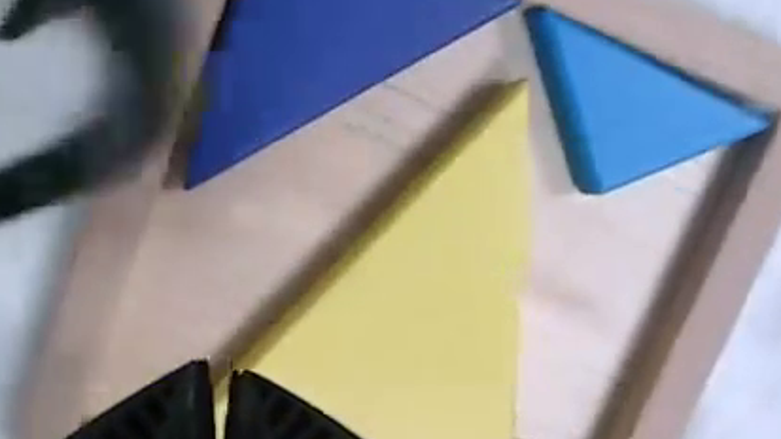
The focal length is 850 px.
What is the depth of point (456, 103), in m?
0.169
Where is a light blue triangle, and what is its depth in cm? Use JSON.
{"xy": [634, 112], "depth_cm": 16.5}
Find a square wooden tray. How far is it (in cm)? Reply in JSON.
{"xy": [766, 216], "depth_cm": 16.9}
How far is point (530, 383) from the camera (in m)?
0.177
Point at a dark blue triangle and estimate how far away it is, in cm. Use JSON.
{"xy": [318, 21], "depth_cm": 16.2}
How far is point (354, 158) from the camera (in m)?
0.170
